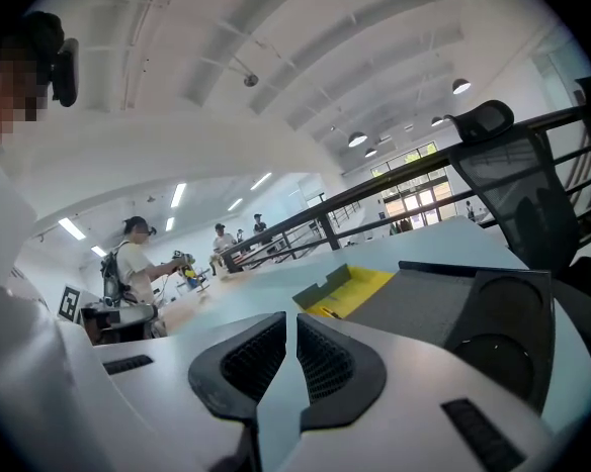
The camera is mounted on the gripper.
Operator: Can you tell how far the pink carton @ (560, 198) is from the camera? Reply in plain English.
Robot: I can't tell, because I don't see any pink carton.
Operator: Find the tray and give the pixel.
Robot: (360, 287)
